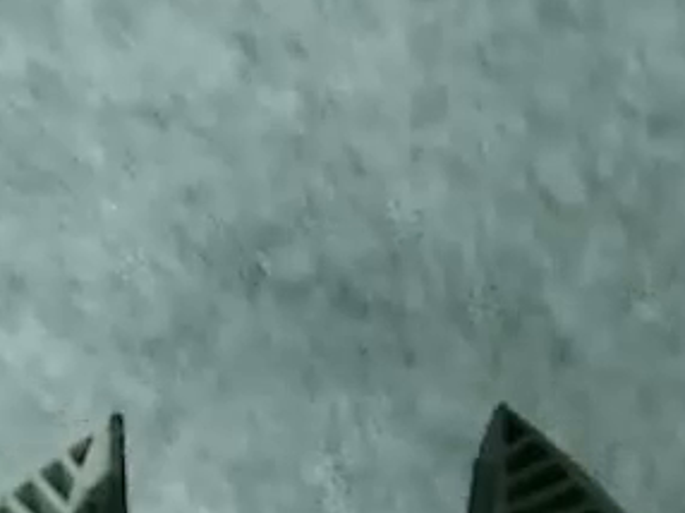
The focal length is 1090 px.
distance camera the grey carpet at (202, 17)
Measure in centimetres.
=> 18 cm
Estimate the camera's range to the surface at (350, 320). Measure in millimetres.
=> 184 mm
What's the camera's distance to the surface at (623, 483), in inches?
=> 8 in
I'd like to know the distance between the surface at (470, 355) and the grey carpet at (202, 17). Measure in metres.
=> 0.07 m
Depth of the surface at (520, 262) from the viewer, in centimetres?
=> 19 cm
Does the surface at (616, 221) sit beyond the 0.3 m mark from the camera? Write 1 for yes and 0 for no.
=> 0
